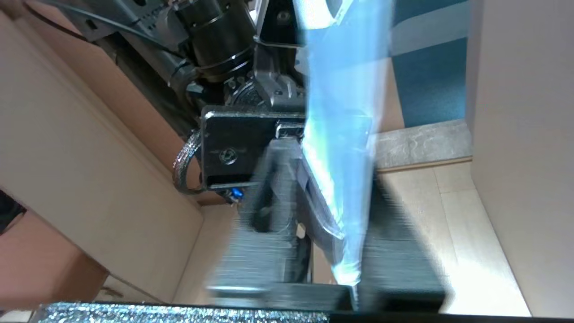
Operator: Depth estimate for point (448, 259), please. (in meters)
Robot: 0.870 m
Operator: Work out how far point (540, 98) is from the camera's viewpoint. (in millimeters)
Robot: 500 mm
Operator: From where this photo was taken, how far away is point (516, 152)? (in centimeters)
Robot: 63.3 cm
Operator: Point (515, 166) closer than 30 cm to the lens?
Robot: no
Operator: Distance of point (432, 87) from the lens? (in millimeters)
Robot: 1368 mm
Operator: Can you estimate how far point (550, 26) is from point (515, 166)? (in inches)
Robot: 13.1 in
